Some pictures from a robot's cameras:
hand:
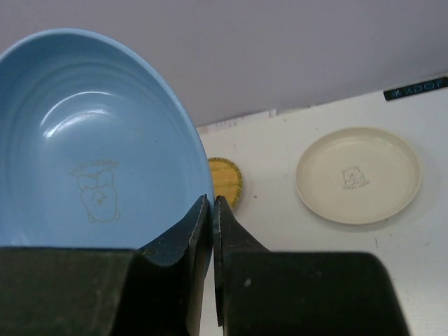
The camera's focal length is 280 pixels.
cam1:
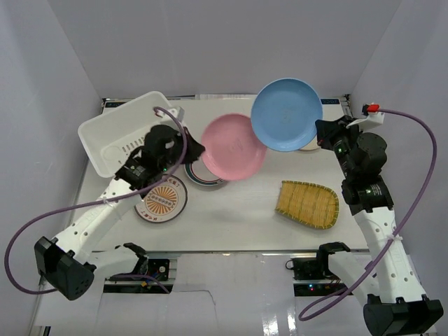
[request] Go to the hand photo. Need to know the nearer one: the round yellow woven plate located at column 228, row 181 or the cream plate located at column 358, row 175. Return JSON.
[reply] {"answer": "cream plate"}
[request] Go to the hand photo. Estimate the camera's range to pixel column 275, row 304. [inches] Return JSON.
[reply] {"answer_in": 1.2}
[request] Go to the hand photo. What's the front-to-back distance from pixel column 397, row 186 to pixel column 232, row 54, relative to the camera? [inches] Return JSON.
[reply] {"answer_in": 5.7}
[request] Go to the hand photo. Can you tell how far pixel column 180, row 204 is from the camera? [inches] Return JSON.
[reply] {"answer_in": 6.9}
